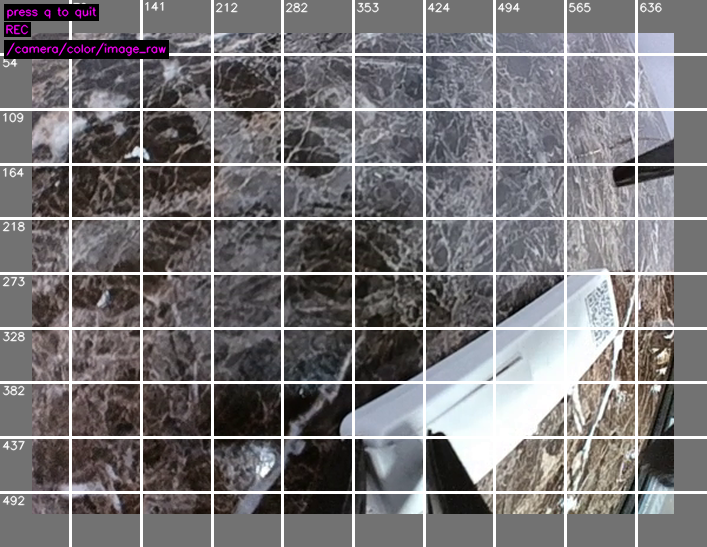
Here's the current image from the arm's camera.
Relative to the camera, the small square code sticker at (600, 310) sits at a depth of 16.3 centimetres.
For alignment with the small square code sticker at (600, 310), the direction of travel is right.
